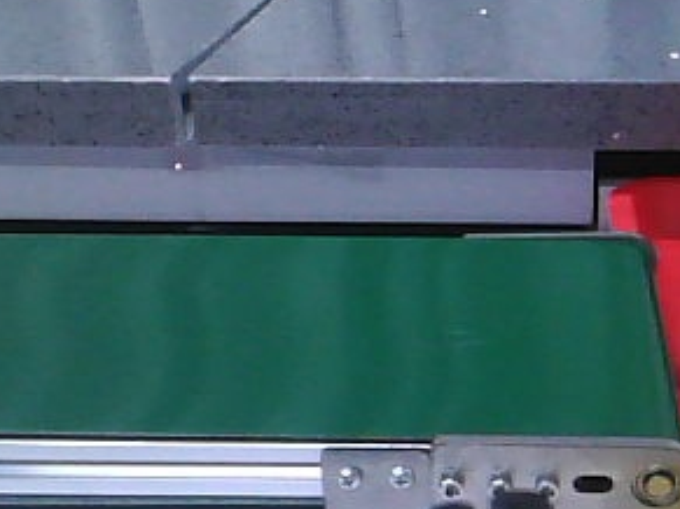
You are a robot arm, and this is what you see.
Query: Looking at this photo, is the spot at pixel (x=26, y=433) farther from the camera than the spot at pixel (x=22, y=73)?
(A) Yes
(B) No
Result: B
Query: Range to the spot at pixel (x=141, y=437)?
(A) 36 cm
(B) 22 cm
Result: A
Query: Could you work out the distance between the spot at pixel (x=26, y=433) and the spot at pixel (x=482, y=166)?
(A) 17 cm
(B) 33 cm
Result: B
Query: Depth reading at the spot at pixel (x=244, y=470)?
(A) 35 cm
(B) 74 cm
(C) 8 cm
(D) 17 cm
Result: A
